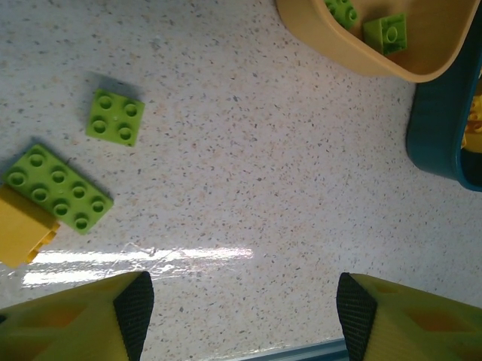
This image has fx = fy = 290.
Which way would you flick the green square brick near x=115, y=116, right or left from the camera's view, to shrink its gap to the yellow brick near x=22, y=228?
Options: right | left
left
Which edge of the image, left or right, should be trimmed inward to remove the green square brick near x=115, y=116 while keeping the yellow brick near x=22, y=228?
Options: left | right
right
